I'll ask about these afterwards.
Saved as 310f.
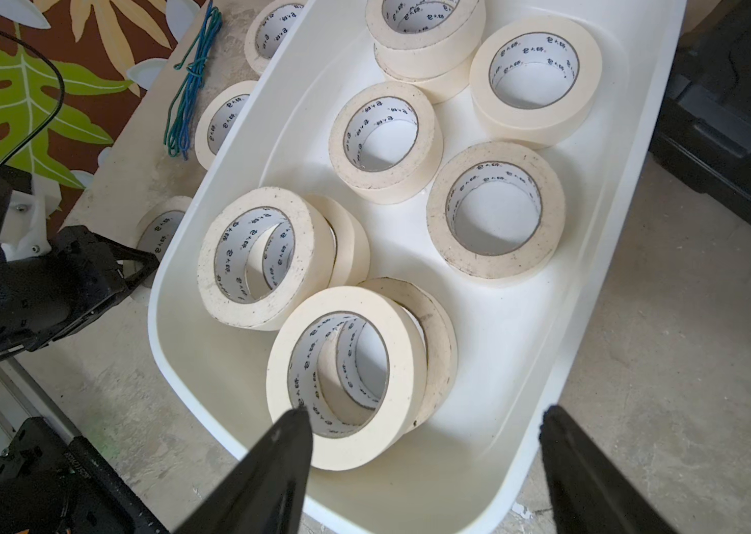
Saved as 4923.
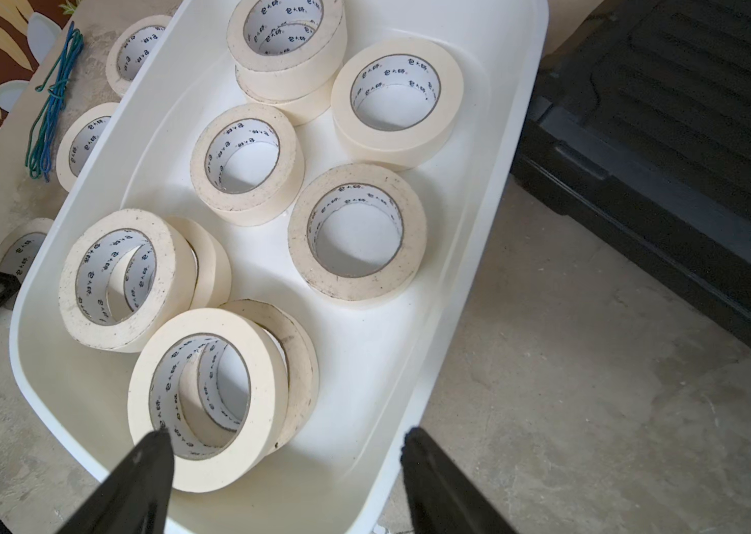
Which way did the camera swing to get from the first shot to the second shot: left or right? right
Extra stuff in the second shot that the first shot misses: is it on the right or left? right
